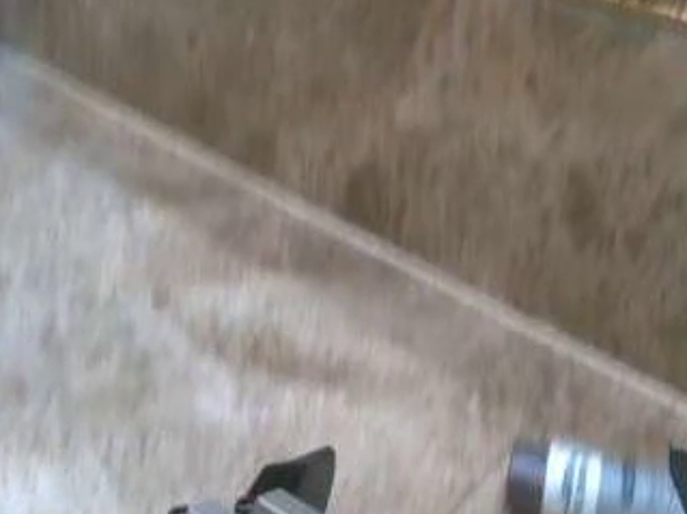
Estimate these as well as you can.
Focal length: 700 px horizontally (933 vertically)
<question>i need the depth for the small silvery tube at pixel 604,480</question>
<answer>about 251 mm</answer>
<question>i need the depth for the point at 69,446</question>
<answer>about 307 mm</answer>
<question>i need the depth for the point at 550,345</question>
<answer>about 332 mm</answer>
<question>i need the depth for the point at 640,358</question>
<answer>about 304 mm</answer>
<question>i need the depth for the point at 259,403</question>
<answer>about 317 mm</answer>
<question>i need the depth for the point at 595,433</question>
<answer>about 291 mm</answer>
